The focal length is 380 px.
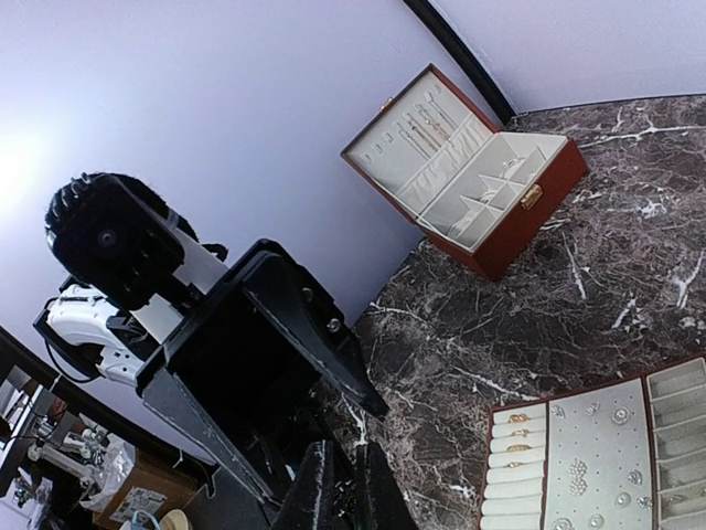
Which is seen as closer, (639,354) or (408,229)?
(639,354)

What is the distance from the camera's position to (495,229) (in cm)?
45.3

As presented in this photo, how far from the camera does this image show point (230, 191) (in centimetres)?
60.7

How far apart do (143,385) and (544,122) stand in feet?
2.45

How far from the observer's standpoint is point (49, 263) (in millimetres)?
504

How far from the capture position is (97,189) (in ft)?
0.37

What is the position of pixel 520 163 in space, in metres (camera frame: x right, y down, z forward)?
(0.299, -0.171, 0.574)

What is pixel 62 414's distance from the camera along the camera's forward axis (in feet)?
2.06

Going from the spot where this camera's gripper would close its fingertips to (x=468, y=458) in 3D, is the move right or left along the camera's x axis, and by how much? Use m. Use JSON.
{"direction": "right", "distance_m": 0.128}

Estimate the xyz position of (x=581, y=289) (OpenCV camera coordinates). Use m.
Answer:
(0.265, 0.027, 0.361)

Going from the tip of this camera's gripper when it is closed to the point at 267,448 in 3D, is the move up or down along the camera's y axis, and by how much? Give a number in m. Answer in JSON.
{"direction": "down", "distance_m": 0.026}

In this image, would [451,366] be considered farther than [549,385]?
Yes

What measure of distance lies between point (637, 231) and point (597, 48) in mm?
356

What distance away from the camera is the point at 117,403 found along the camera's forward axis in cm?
58.2

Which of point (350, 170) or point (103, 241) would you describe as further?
point (350, 170)

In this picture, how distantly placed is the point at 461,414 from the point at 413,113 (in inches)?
18.77

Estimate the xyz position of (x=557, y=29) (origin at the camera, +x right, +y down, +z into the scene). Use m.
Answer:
(0.370, -0.407, 0.490)

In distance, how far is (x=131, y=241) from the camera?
128 mm

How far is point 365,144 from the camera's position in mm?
603

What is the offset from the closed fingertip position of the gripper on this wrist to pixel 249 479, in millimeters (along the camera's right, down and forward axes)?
(-30, 16, 12)

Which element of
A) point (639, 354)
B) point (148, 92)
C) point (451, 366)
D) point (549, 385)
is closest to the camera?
point (639, 354)

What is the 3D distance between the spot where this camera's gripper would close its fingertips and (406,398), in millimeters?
394

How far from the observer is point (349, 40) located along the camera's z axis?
0.63 meters

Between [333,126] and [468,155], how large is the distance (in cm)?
24.4

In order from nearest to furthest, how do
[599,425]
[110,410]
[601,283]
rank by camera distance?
[599,425], [601,283], [110,410]

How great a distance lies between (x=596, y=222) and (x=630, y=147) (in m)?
0.15

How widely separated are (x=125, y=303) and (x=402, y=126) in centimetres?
56.3
